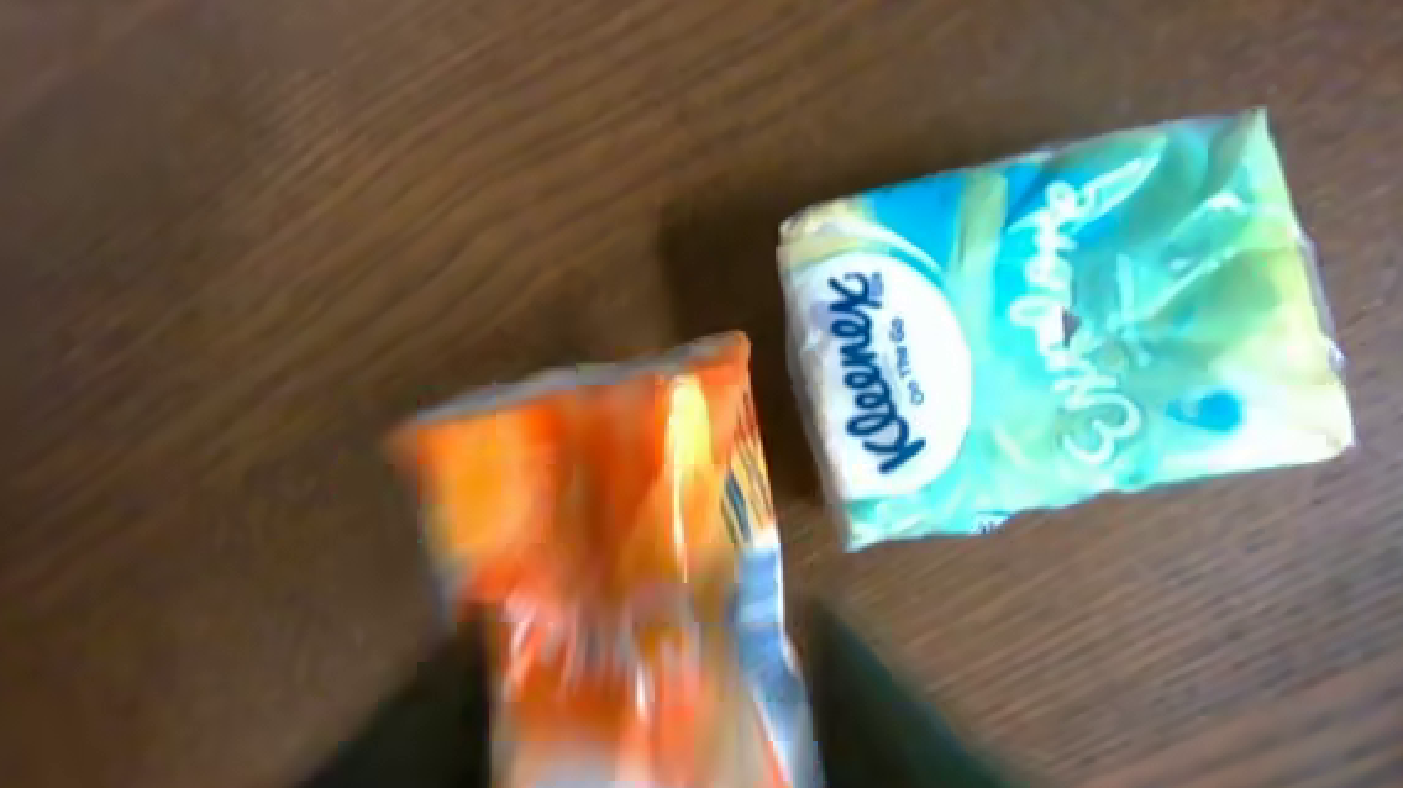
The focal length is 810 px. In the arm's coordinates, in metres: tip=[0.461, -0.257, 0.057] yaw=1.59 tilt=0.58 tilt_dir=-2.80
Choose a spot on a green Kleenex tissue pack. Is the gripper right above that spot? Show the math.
Green Kleenex tissue pack: at (1070, 334)
Where the gripper would land: (650, 641)
Offset right in the image ≈ 0.057 m
Offset up in the image ≈ 0.040 m
Image right, in the arm's axes = (cos(yaw), sin(yaw)) = (cos(1.59), sin(1.59)) = (-0.019, 1.000)
Image up, in the arm's axes = (-sin(yaw), cos(yaw)) = (-1.000, -0.019)
Move = offset right × image right + offset up × image up = 0.057 × (-0.019, 1.000) + 0.040 × (-1.000, -0.019) = (-0.041, 0.056) m
New position = tip + move = (0.461, -0.257) + (-0.041, 0.056) = (0.420, -0.201) m
Distance to move = √((-0.041)² + 0.056²) = 0.069 m
Lined up (within 0.02 m)? 0.069 ≥ 0.02, so no
